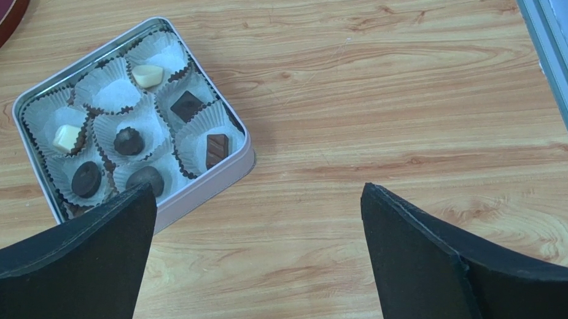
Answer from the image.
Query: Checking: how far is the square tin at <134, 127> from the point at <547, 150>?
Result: 40 cm
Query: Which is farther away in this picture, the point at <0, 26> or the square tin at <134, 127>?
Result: The point at <0, 26>
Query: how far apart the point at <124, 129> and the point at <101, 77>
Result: 7 cm
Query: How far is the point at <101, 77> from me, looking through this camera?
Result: 41 cm
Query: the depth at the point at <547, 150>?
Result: 39 cm
